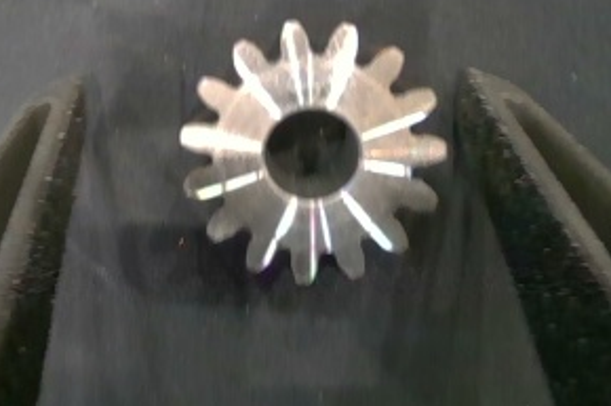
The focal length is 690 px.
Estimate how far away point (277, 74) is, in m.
0.11
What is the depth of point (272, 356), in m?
0.14
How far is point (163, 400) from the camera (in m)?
0.14
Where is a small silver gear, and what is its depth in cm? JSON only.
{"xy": [312, 146], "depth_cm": 11.5}
